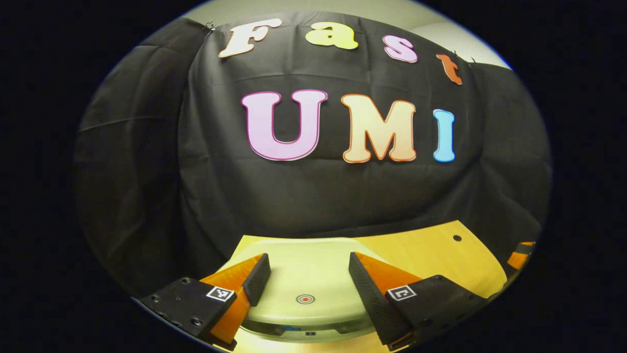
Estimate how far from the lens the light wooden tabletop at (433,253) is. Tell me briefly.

16.6 in from the camera.

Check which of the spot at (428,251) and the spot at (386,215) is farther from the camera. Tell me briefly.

Farther: the spot at (386,215)

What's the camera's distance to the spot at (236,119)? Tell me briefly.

It's 19.7 in away.

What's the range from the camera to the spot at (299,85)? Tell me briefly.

Approximately 18.6 in.

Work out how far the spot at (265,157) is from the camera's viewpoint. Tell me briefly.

Close to 21.7 in.

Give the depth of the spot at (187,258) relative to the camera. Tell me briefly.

That's 18.9 in.

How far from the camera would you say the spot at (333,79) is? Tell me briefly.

The depth is 18.6 in.

